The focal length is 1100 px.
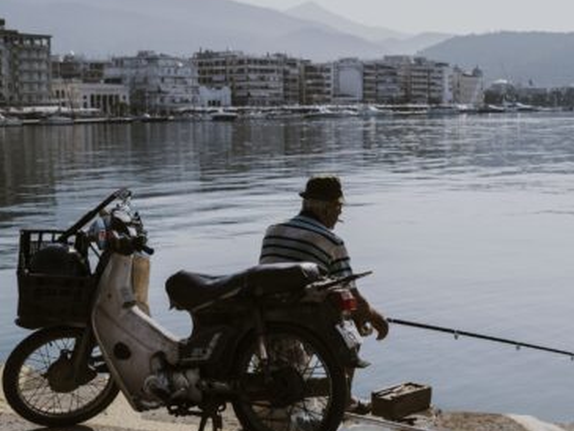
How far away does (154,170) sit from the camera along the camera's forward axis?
54757 mm

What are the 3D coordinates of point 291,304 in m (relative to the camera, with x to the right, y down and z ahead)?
(0.03, 0.48, 6.03)

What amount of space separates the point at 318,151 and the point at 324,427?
70.1 meters

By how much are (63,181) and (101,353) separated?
40920mm

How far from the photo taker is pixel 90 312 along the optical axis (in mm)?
6572

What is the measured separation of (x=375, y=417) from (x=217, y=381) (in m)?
0.94

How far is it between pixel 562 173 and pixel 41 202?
81.7 ft

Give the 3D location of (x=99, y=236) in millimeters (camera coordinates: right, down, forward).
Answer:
(-1089, 123, 6492)

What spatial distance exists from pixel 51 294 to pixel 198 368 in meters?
1.00

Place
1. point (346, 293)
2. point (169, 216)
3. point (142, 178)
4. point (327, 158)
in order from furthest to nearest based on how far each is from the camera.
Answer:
point (327, 158) > point (142, 178) > point (169, 216) > point (346, 293)

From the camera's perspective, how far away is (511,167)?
56424 mm

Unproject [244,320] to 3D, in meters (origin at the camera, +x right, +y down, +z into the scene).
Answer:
(-0.24, 0.58, 6.18)

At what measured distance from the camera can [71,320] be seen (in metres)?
6.62

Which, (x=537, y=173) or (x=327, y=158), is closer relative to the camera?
(x=537, y=173)

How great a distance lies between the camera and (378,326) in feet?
21.3

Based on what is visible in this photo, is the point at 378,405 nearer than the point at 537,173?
Yes

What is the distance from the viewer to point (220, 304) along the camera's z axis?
6199mm

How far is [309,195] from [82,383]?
1.84 metres

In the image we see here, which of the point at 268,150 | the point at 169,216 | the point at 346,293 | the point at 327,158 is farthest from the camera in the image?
the point at 268,150

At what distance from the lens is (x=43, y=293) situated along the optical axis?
259 inches

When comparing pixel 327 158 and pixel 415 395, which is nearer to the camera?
pixel 415 395

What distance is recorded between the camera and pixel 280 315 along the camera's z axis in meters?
6.07

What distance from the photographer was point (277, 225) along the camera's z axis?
6.56 m
